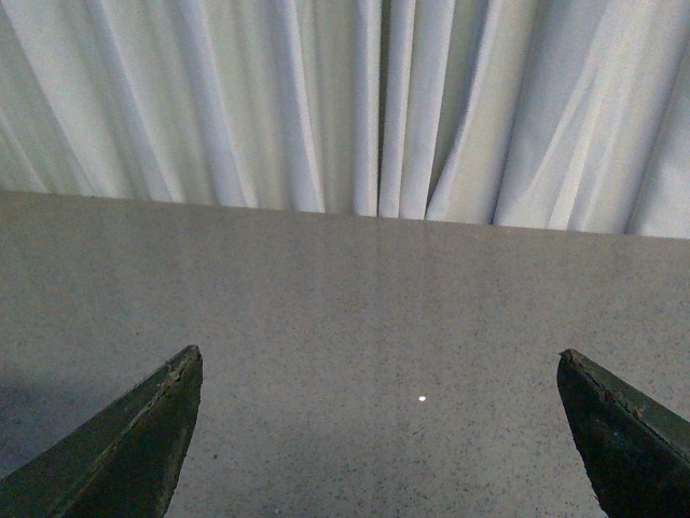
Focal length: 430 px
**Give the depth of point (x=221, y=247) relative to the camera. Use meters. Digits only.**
0.61

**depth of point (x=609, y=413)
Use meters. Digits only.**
0.08

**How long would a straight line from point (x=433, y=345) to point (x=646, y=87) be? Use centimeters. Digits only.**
40

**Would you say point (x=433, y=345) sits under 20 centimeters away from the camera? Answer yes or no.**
no

